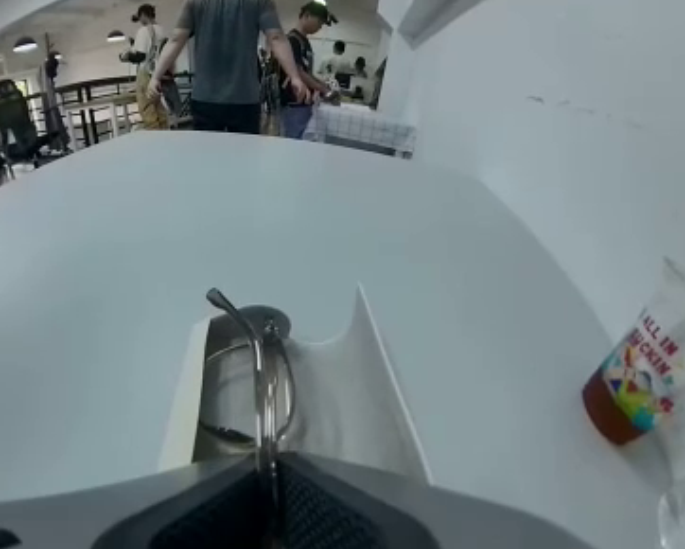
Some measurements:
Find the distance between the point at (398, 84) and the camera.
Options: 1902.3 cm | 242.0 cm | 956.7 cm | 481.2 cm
242.0 cm
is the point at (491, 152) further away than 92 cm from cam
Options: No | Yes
No
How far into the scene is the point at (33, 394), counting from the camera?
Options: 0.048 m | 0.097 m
0.097 m
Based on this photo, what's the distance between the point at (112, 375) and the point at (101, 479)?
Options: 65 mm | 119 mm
65 mm
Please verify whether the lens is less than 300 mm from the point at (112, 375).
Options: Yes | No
Yes
